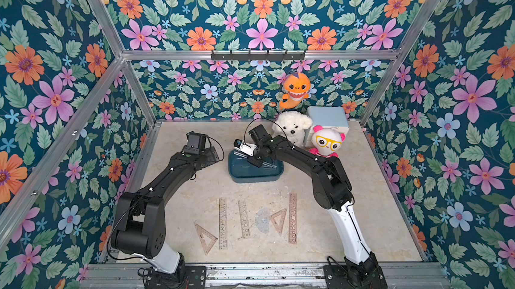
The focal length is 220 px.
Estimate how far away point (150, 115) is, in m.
1.22
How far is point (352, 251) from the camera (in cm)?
64.4
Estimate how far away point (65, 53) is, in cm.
68.7
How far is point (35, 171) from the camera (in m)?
0.57
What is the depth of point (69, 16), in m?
0.71
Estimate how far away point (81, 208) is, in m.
0.77
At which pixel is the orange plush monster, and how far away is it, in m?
(297, 85), 0.986 m
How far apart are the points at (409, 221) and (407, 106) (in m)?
0.49
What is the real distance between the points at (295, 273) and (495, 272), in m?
0.55
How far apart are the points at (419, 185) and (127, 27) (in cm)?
131.8
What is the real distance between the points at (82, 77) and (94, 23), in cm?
22.7
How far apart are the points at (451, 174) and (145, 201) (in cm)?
95.0
